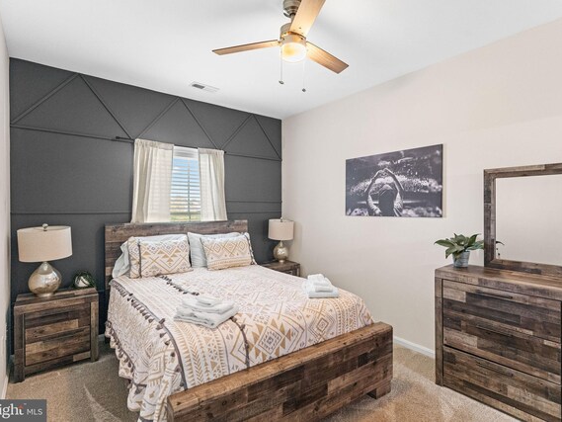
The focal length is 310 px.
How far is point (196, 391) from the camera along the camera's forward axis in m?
1.64

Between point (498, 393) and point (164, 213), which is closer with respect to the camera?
point (498, 393)

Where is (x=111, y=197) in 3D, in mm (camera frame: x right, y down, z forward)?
(-1883, -153, 3543)

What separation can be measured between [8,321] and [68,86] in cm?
230

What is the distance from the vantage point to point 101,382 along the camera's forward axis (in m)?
2.61

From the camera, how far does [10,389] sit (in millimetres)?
2528

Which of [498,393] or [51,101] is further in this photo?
[51,101]

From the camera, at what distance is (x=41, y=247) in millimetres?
2717

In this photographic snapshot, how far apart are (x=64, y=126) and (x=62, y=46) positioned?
800 mm

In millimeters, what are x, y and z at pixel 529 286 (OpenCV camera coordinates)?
(1655, 499, 1991)

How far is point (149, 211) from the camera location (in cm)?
375

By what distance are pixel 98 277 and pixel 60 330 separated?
71 cm

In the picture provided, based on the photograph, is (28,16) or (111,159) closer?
(28,16)

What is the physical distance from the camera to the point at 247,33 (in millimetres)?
2519

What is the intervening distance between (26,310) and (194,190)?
81.8 inches

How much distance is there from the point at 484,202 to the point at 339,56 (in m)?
1.83

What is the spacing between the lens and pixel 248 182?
462cm

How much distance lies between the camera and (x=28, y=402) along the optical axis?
1.81 metres

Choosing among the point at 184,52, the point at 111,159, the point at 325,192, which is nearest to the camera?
the point at 184,52

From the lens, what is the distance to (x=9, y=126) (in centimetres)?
297

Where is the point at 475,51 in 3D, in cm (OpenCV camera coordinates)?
(173, -141, 268)

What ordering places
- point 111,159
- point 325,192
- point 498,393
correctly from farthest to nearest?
point 325,192
point 111,159
point 498,393

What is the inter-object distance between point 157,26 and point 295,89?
1.67m
